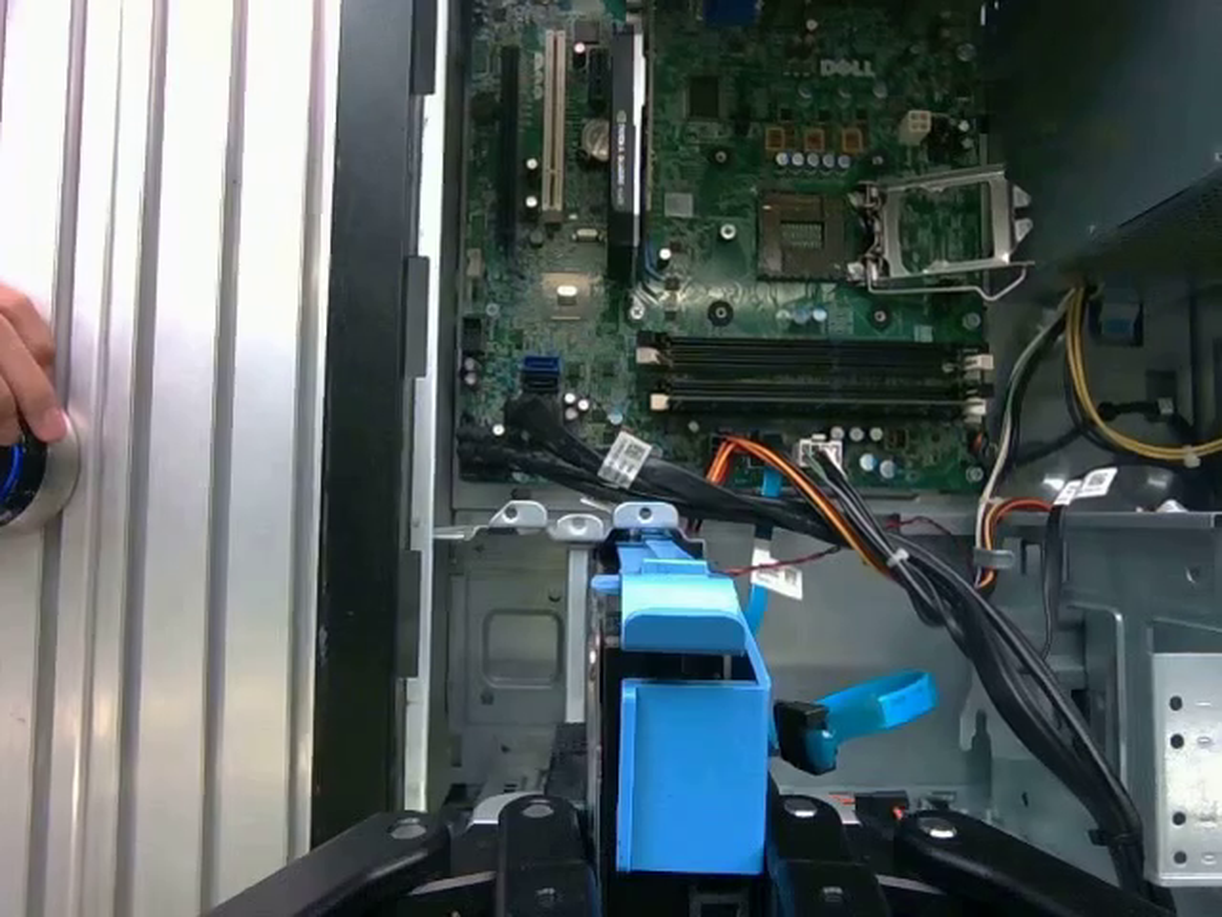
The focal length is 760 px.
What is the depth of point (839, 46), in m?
0.361
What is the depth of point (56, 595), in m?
0.357
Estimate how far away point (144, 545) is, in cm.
36.0
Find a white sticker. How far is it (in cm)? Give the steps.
Location: (625, 459)
Edges: (611, 484), (637, 438)
Span in pixels = √((637 − 611)² + (484 − 438)²) = 53 px
True span ≈ 2.0 cm
Distance = focal length × true span / span in pixels = 760 × 2.0 / 53 = 28.7 cm
